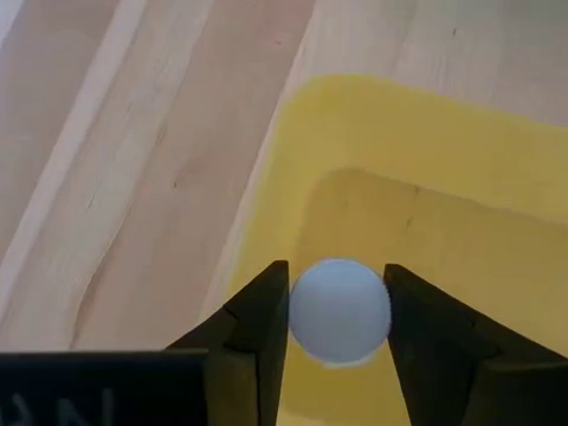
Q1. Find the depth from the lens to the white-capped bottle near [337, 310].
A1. About 94 millimetres from the camera.

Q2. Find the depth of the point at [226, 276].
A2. About 175 millimetres from the camera.

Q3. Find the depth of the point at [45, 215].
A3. About 186 millimetres from the camera.

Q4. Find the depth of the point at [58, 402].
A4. About 36 millimetres from the camera.

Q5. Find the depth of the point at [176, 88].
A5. About 191 millimetres from the camera.

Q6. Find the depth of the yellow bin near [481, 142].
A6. About 172 millimetres from the camera.

